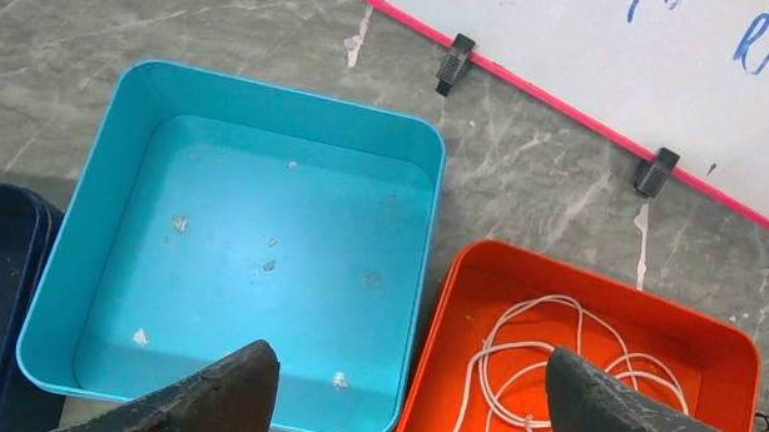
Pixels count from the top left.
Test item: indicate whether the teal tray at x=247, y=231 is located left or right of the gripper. left
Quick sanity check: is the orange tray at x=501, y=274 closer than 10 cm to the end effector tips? no
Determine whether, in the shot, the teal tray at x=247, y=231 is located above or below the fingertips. above
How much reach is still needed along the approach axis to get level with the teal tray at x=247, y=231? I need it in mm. approximately 158 mm
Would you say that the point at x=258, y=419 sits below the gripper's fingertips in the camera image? yes
